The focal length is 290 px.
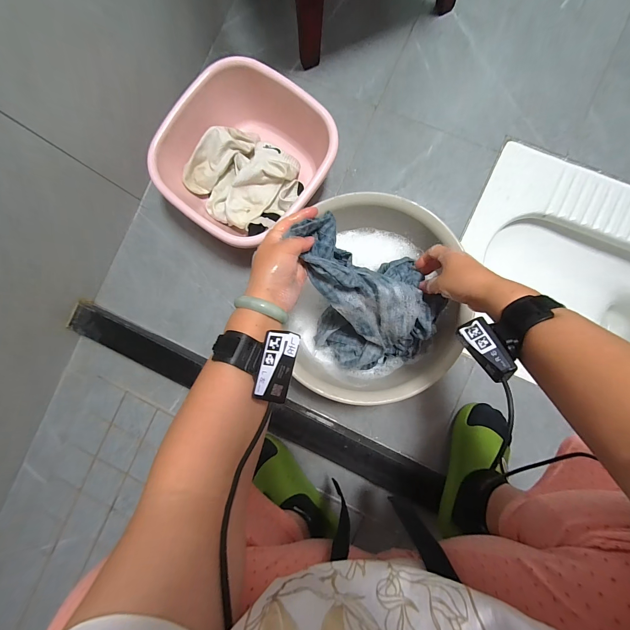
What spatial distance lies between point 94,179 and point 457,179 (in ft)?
2.33

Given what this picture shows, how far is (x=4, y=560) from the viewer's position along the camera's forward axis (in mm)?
623

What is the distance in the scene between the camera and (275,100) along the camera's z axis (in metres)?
0.57

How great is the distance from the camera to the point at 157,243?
0.65 m

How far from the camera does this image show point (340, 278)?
0.40 metres

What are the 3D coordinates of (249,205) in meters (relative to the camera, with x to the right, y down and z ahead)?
(-0.132, -0.222, 0.596)

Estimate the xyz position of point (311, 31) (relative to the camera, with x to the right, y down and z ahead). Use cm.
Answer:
(-0.7, -53.6, 55.6)

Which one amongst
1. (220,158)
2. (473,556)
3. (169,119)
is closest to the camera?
(473,556)

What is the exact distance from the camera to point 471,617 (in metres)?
0.18

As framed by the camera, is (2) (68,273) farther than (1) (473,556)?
Yes

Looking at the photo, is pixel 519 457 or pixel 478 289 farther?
pixel 519 457

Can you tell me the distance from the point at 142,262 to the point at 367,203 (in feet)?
1.63

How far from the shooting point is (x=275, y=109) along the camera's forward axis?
1.905ft

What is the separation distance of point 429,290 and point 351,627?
361mm

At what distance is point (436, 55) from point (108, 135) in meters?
0.68

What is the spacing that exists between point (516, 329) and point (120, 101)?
2.441 ft

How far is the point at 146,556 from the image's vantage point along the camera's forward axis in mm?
208

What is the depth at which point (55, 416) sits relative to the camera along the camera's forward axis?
64.3 centimetres

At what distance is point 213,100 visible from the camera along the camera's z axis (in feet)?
1.86

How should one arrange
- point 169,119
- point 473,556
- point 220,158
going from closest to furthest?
point 473,556 → point 169,119 → point 220,158

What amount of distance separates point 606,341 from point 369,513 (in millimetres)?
520

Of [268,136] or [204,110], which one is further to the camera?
[268,136]

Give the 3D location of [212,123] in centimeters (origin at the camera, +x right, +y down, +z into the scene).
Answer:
(-20.7, -38.6, 59.4)
